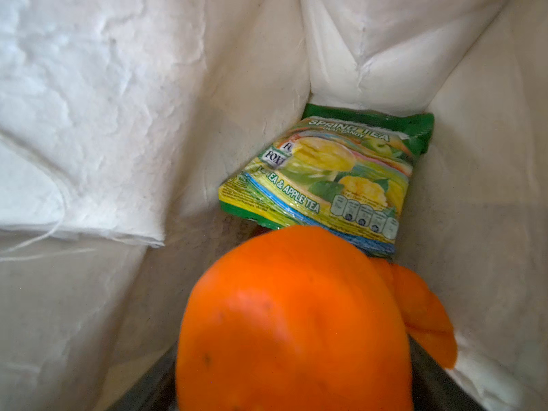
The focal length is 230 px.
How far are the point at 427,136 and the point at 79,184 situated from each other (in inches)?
8.92

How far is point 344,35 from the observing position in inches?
4.25

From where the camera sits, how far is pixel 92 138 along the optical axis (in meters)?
0.08

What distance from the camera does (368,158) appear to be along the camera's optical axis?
16.1 cm

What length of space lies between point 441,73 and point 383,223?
107mm

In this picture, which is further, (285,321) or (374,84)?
(374,84)

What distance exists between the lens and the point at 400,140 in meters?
0.18

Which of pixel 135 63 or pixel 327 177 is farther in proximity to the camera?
pixel 327 177

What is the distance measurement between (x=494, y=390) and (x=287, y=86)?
0.21 meters

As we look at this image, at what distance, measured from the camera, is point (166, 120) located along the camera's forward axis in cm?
9.3

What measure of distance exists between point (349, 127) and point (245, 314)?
17.3 cm

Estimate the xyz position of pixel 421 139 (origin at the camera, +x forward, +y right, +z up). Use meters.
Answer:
(0.185, 0.127, 0.053)

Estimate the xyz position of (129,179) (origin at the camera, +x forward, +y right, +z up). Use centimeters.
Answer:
(9.7, -5.7, 1.0)

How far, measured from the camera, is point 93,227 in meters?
0.10

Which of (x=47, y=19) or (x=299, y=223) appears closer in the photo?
(x=47, y=19)

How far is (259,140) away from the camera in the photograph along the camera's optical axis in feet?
0.59

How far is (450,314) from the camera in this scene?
0.13m
